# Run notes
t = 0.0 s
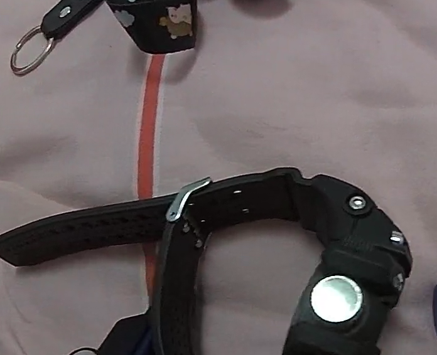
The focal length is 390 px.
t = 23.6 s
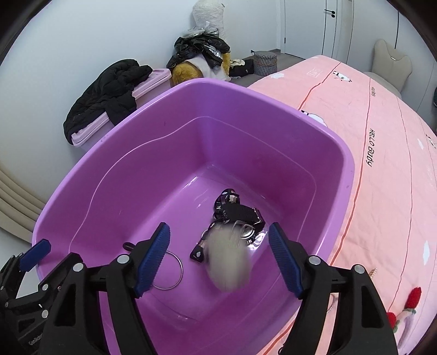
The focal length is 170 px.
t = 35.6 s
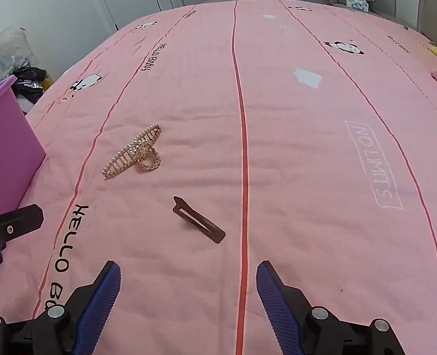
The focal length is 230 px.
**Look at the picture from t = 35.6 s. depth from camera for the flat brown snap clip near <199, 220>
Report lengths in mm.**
It's 245 mm away.

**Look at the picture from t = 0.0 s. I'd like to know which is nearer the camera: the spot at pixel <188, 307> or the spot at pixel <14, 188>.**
Should be the spot at pixel <188, 307>.

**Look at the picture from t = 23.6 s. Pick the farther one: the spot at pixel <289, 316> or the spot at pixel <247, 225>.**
The spot at pixel <247, 225>.

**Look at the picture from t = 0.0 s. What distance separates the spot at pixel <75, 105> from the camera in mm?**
The spot at pixel <75, 105> sits about 153 mm away.

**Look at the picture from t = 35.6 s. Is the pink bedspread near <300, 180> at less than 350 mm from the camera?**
Yes

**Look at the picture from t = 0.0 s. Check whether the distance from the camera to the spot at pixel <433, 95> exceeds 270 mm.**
No

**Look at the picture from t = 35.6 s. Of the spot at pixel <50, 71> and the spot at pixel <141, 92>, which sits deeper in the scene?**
The spot at pixel <50, 71> is farther.

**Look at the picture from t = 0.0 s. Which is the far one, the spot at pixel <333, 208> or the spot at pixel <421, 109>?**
The spot at pixel <421, 109> is further.

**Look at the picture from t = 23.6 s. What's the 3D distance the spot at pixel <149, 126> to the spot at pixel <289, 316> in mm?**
Around 255 mm.

